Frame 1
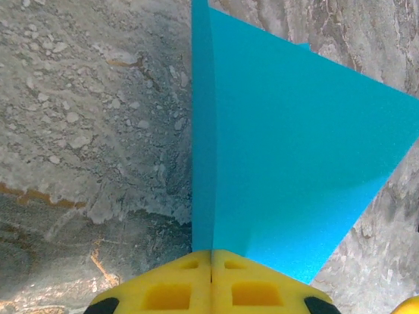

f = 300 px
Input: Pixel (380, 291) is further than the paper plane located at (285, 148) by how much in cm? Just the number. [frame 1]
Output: 26.9
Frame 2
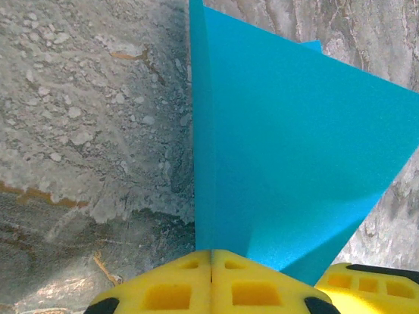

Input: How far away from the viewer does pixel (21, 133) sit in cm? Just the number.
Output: 7.5
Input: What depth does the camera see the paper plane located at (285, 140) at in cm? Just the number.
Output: 12.1
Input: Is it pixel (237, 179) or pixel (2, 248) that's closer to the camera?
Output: pixel (2, 248)
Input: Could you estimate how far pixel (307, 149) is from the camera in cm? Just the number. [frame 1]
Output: 12.0
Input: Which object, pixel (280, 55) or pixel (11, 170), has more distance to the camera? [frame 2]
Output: pixel (280, 55)
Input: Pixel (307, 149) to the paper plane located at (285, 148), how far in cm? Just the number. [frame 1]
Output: 1.0
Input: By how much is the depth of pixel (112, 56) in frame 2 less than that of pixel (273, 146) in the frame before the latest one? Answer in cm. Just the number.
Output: 2.6
